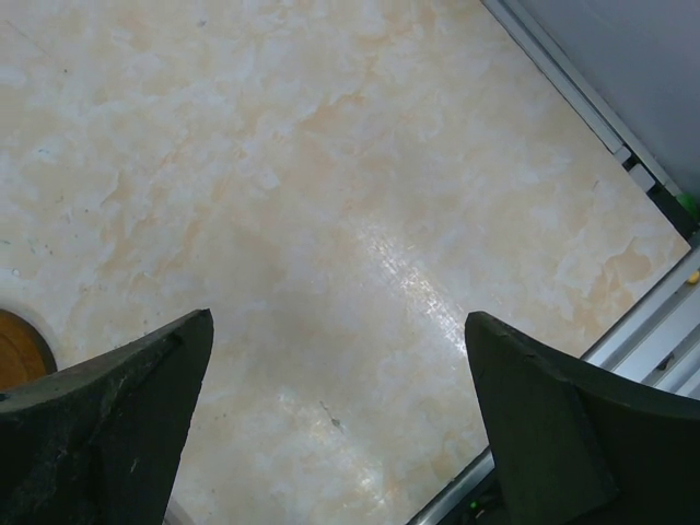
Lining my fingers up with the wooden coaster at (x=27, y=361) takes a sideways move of 0.200 metres to the left.
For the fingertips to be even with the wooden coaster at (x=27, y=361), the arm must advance 0.046 metres.
